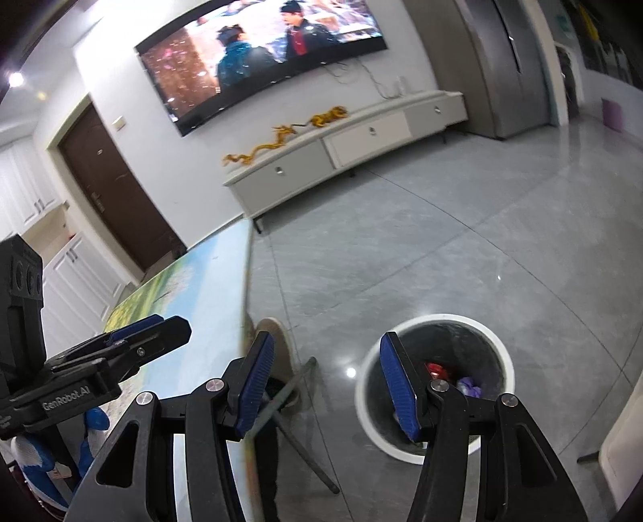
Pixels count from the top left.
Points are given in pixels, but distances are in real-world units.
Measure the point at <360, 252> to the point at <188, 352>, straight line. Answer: 83.1 centimeters
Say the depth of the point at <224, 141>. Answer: 138.8 centimeters
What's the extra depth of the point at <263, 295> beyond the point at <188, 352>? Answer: 80.6 centimeters
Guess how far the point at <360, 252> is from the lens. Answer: 101.7 centimeters
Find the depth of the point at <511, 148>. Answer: 116.9 centimeters
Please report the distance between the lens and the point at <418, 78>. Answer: 141.6 centimeters
